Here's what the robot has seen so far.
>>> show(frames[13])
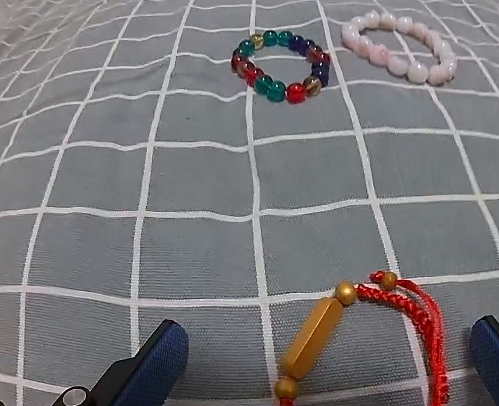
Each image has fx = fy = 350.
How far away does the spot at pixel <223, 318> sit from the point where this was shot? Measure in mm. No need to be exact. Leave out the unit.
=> 119
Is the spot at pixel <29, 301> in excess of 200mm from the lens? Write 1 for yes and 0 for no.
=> 0
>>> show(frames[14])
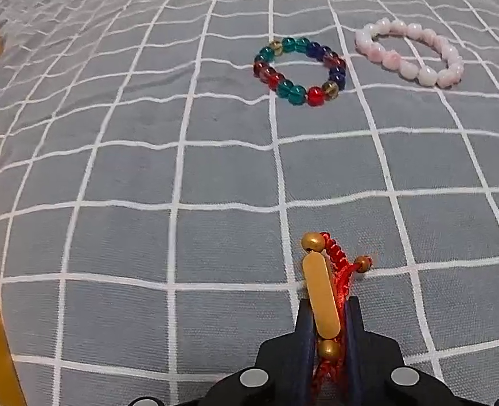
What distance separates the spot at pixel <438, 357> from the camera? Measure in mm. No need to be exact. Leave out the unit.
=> 105
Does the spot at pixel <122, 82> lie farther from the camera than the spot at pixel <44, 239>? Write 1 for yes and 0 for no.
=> 1
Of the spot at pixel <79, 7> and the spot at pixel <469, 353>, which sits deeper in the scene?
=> spot at pixel <79, 7>
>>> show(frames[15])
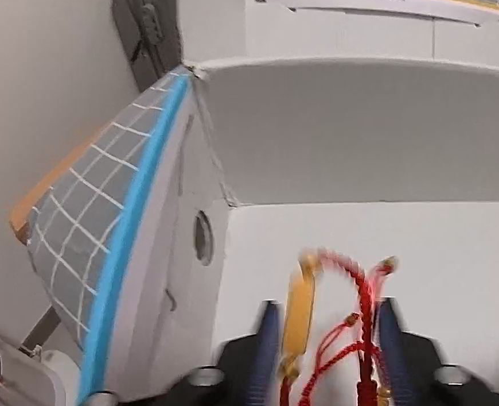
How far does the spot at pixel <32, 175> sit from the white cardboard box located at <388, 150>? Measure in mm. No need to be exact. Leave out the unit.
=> 777
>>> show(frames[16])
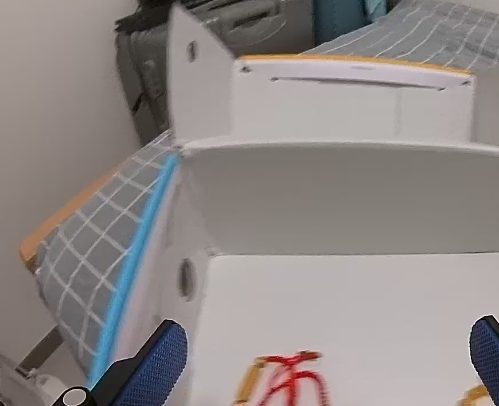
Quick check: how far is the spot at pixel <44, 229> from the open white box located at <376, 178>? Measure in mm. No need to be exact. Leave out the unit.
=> 484
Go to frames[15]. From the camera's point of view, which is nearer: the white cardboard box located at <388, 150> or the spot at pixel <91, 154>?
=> white cardboard box located at <388, 150>
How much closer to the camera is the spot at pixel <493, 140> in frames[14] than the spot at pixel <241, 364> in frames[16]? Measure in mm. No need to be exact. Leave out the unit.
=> 95
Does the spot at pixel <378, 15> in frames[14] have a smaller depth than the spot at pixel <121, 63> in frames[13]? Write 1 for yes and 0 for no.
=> 0
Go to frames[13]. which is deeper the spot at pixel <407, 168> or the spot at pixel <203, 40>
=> spot at pixel <203, 40>
